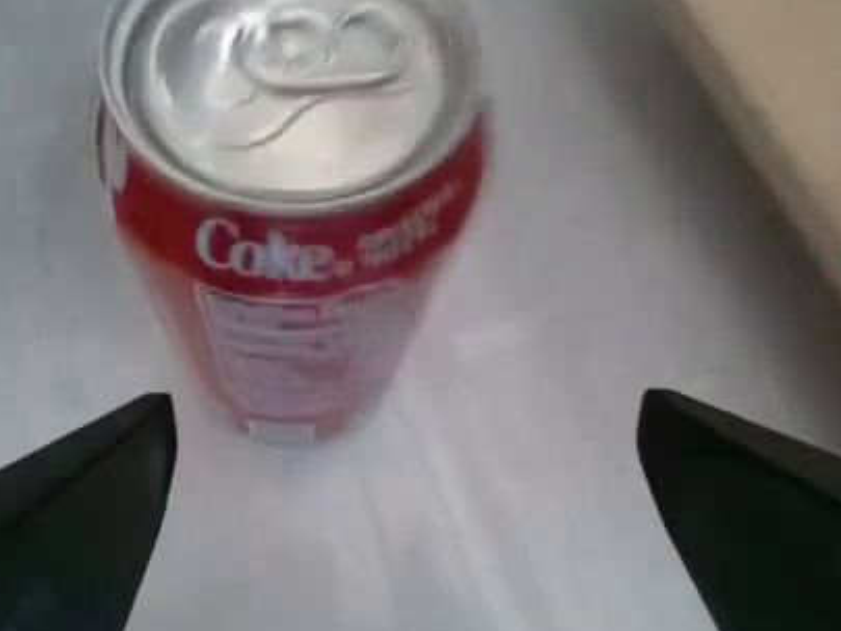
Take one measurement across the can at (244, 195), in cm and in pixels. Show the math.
True span: about 5.7 cm
Edge pixels: (113, 195), (476, 195)
Span in pixels = 476 - 113 = 363 px
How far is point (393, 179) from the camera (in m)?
0.096
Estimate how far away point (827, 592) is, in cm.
7.1
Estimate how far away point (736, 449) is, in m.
0.084
